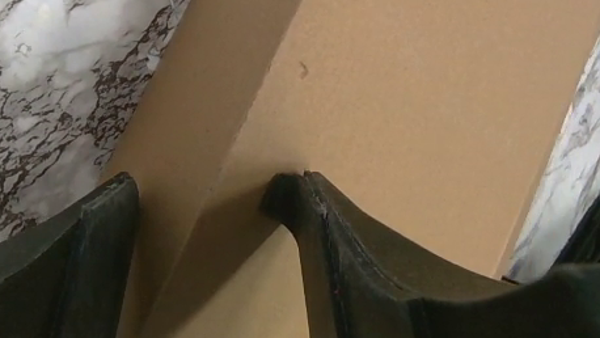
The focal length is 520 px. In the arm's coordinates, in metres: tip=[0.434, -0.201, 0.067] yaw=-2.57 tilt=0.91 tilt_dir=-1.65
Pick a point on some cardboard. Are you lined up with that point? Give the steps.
Cardboard: at (432, 21)
Spot straight below the gripper: (215, 183)
Gap right in the picture: about 0.080 m
Gap up in the picture: about 0.046 m
Picture right, in the arm's axes = (cos(yaw), sin(yaw)) = (cos(-2.57), sin(-2.57)) = (-0.841, -0.541)
Picture up, in the arm's axes = (-sin(yaw), cos(yaw)) = (0.541, -0.841)
Move = gap right * picture right + gap up * picture up = 0.080 * (-0.841, -0.541) + 0.046 * (0.541, -0.841) = (-0.042, -0.082) m
Target = tip + move = (0.434, -0.201) + (-0.042, -0.082) = (0.392, -0.283) m
Distance to move = sqrt((-0.042)^2 + (-0.082)^2) = 0.092 m
Lined up (within 0.02 m)? 0.092 >= 0.02, so no
